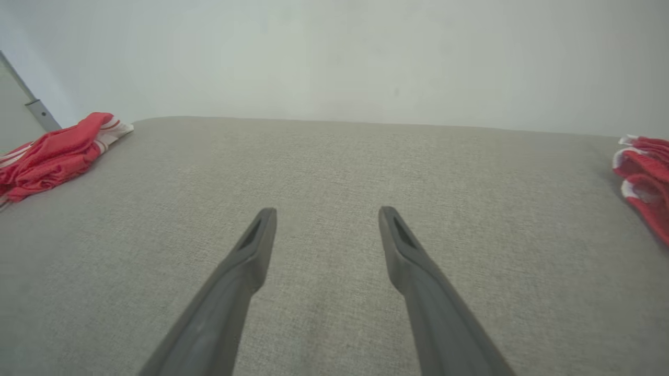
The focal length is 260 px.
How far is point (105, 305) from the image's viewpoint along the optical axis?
0.20 meters

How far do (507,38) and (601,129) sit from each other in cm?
23.4

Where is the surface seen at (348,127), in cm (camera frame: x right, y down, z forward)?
(2.0, -12.3, 39.5)

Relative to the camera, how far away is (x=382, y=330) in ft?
0.53

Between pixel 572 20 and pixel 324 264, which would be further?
pixel 572 20

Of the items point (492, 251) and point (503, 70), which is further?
point (503, 70)

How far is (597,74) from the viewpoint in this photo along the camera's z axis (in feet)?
1.26

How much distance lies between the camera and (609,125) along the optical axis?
1.363 feet

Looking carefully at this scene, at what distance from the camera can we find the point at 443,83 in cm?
47.0

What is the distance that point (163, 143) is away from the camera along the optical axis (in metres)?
0.41

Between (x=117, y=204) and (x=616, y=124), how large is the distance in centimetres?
76.2

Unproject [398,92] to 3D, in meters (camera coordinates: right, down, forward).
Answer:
(0.125, -0.228, 0.507)

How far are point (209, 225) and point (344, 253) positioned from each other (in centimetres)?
13.8

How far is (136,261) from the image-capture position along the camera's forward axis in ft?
0.74

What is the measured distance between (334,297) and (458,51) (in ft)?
1.54

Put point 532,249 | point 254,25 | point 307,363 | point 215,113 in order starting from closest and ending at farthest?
1. point 307,363
2. point 532,249
3. point 254,25
4. point 215,113

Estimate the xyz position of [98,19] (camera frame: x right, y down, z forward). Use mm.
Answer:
(-614, -485, 616)

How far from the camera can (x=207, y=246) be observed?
22.8 cm

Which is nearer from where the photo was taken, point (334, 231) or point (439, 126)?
point (334, 231)

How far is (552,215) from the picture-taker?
211 mm

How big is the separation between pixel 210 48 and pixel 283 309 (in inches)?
25.23

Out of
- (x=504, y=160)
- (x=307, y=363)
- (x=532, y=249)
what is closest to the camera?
(x=307, y=363)

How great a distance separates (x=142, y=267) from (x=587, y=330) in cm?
33.3
